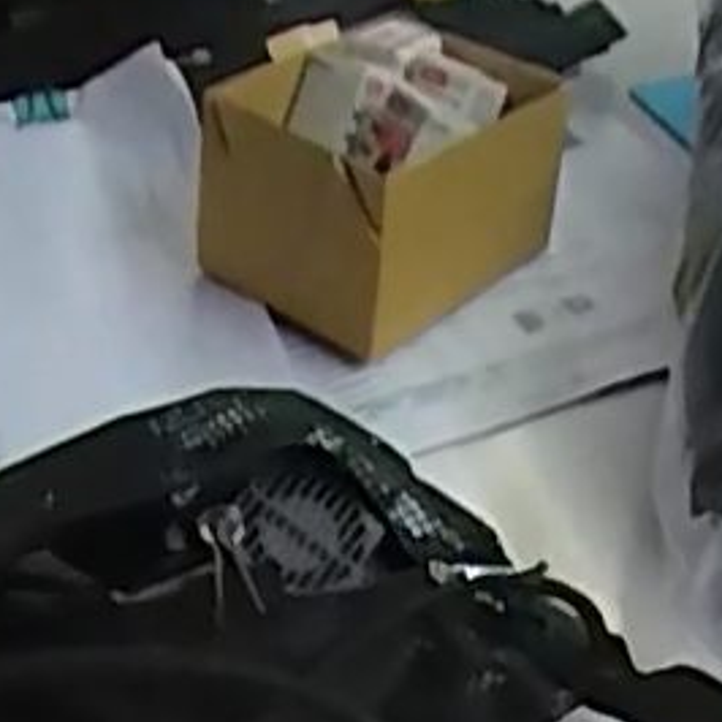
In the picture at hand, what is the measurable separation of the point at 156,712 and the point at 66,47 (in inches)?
17.97

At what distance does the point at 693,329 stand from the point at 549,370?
13.3 cm

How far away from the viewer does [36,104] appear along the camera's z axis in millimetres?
773

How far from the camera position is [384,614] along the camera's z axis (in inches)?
16.76

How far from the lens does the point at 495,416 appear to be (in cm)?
63.4

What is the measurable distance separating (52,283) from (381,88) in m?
0.201

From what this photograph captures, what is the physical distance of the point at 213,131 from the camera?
2.101 feet

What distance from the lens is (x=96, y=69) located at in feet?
2.648

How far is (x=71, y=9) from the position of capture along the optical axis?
0.758 m

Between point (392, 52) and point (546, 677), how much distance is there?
33.0 cm

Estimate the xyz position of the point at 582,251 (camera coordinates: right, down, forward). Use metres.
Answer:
(0.100, -0.050, 0.730)

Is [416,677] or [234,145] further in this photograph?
[234,145]

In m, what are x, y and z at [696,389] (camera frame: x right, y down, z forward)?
(0.110, 0.009, 0.525)

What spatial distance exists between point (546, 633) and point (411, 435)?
0.157 meters

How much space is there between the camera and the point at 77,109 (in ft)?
2.537

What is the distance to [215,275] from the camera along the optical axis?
699mm

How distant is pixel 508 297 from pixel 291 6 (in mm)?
241

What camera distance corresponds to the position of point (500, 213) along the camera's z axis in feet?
2.196

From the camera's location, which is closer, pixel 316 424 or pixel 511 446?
pixel 316 424

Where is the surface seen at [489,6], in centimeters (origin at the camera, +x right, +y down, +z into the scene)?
(7.2, -19.7, 89.8)

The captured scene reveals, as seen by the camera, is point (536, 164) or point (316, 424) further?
point (536, 164)
